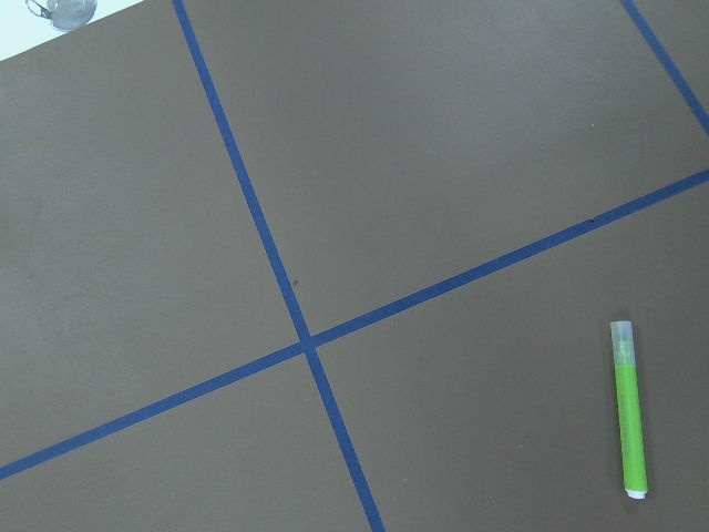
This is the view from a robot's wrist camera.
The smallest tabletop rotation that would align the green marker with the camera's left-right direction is 89 deg.
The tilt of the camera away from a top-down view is 14 deg.
